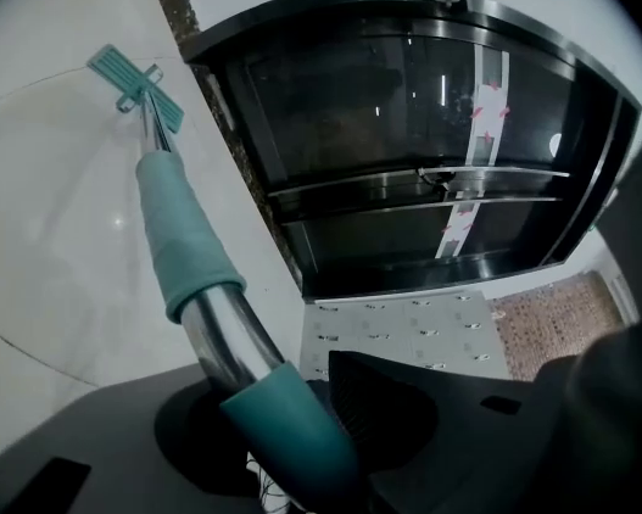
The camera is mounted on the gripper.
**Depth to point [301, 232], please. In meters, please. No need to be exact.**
1.3

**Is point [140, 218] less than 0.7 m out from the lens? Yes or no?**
Yes

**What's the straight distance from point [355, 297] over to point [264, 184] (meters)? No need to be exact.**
1.2

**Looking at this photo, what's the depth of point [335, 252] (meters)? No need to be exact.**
1.5

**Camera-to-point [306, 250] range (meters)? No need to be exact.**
1.4

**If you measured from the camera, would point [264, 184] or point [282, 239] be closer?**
point [264, 184]

